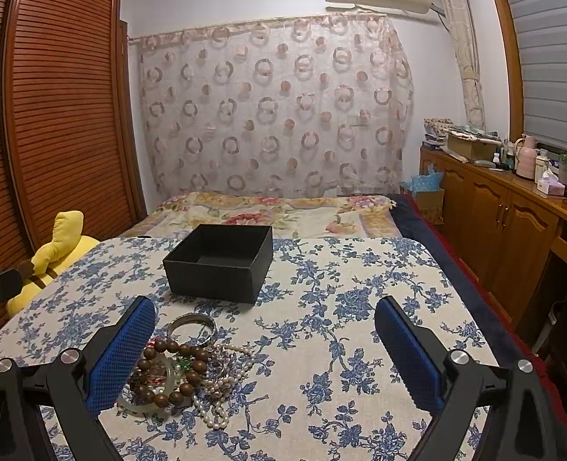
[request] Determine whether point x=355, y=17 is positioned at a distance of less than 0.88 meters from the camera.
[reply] Nope
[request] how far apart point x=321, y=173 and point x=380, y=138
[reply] 0.58 meters
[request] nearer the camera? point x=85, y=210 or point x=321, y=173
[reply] Point x=85, y=210
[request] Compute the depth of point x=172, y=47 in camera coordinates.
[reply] 1.79 meters
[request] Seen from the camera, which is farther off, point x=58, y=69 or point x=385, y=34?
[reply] Point x=385, y=34
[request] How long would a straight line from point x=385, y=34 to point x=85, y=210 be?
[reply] 2.42 meters
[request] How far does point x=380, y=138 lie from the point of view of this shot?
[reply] 2.05 meters
